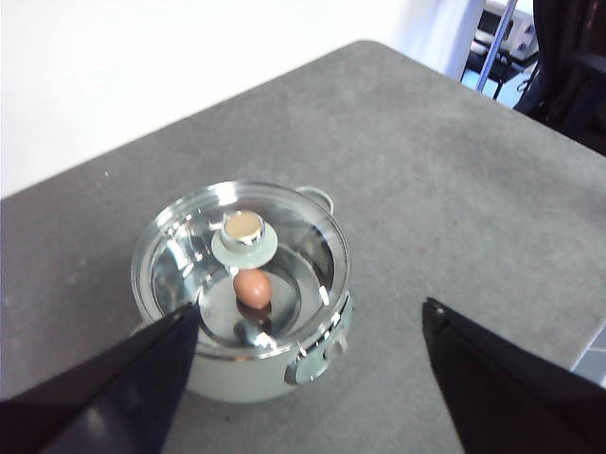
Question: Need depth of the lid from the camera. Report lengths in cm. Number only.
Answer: 44.8

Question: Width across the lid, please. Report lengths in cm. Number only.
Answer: 23.9

